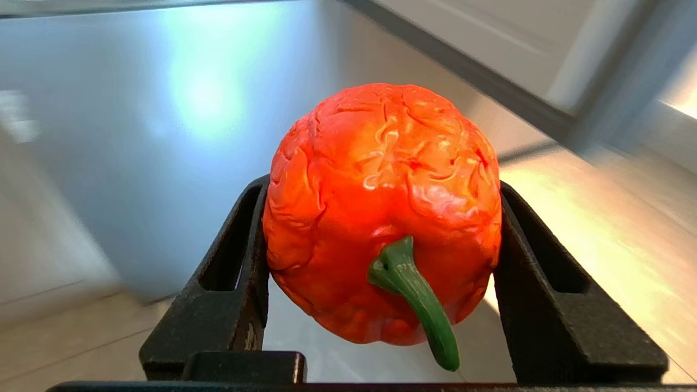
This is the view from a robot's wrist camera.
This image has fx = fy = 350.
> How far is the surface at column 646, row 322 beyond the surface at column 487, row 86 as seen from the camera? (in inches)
27.1
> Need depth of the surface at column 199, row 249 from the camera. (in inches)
36.7
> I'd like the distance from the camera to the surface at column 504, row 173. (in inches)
60.1
